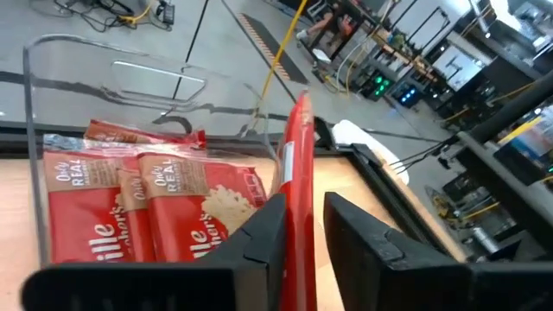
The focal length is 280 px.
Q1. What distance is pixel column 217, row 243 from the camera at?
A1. Approx. 17.2 cm

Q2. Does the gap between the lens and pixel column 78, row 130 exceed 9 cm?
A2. Yep

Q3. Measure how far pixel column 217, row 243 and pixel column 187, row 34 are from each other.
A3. Approx. 264.6 cm

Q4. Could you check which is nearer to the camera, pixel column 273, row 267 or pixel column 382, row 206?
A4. Pixel column 273, row 267

